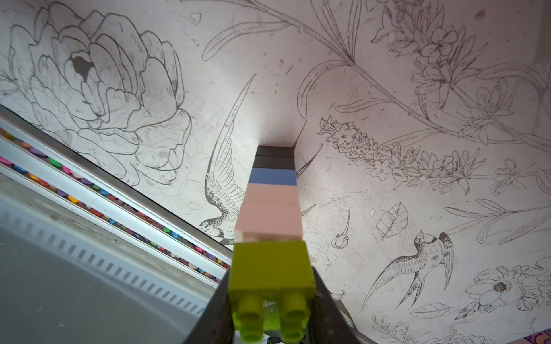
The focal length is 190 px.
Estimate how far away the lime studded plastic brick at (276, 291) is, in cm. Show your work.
Real size ≈ 2.8 cm
Edges: (228, 291), (314, 291)
Size in the image = 314 − 228 = 86 px
Depth = focal length × real size ÷ size in the image = 190 × 2.8 ÷ 86 = 6.2 cm
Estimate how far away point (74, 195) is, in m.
0.193
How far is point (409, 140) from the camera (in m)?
0.170
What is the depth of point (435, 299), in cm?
27.6
